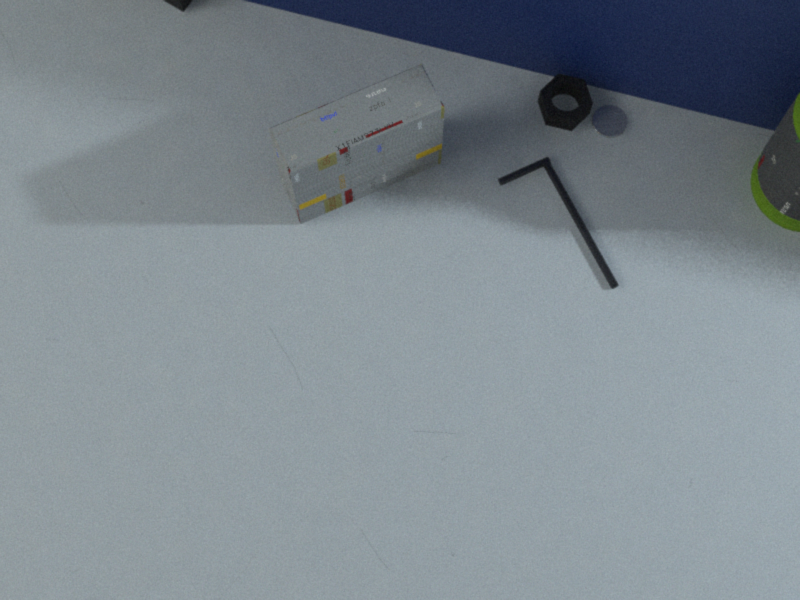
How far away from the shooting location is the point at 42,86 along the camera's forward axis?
0.73 m

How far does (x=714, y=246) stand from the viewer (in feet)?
2.28

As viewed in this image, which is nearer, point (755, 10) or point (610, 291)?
point (755, 10)

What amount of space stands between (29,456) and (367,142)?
234mm

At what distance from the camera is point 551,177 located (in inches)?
27.76

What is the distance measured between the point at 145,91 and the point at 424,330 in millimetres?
207

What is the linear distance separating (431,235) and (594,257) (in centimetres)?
8.7

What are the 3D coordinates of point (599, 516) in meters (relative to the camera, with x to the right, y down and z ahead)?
(0.100, 0.108, 0.653)

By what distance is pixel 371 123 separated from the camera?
64.1 centimetres

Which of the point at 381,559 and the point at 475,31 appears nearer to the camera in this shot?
the point at 381,559

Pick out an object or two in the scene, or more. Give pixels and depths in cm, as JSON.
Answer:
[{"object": "coin", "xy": [609, 121], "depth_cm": 71.6}, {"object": "hex key", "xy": [570, 209], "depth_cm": 69.9}]

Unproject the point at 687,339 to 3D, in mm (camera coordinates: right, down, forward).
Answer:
(150, 21, 681)

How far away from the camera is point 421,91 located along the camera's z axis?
0.65 metres

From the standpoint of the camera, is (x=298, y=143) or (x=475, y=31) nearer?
(x=298, y=143)

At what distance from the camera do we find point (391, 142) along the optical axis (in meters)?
0.66

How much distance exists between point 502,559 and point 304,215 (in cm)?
20.6

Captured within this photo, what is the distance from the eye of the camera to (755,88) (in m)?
0.68

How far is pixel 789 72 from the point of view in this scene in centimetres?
65.6
